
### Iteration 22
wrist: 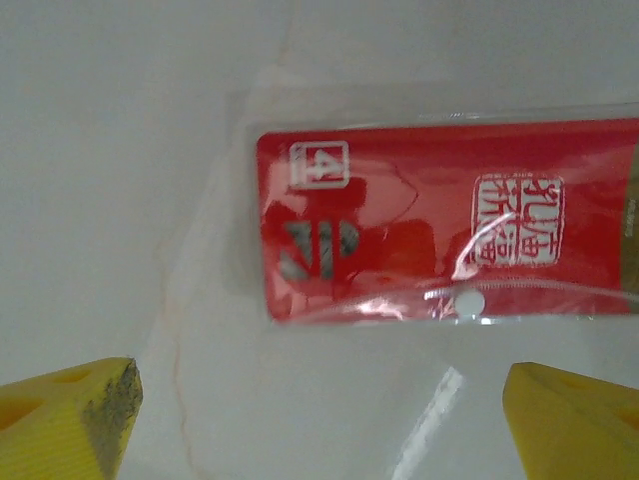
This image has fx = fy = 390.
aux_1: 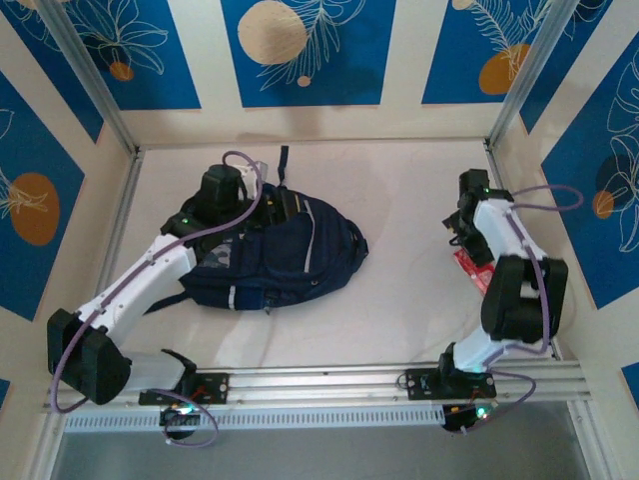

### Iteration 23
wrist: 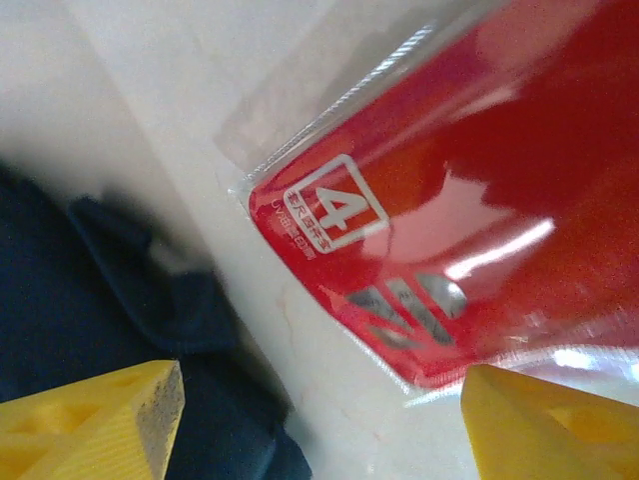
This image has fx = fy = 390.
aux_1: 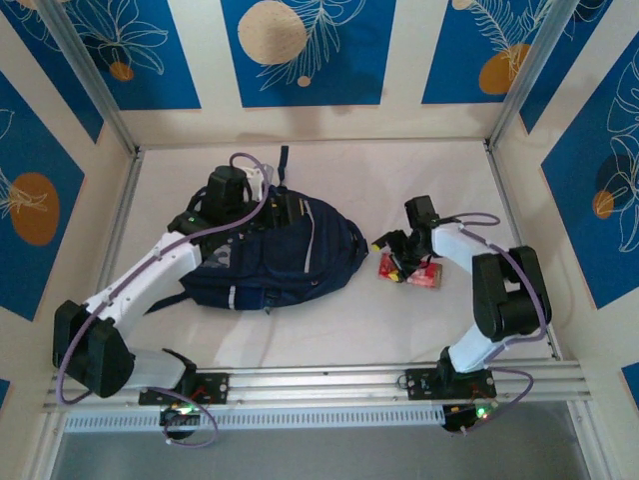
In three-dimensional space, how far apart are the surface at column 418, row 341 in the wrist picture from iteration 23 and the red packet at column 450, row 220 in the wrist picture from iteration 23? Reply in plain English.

0.039 metres

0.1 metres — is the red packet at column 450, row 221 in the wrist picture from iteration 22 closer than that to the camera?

No

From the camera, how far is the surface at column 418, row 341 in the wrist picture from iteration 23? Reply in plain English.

Approximately 0.104 metres.

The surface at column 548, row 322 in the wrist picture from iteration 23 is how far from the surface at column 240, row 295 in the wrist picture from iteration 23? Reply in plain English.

About 0.095 metres apart.

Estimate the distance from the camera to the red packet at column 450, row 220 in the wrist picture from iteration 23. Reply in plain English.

Depth: 0.079 metres.

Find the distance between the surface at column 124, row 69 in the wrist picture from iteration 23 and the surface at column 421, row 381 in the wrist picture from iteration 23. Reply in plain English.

I'd say 0.118 metres.

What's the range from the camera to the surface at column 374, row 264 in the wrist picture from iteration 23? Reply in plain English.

Approximately 0.093 metres.

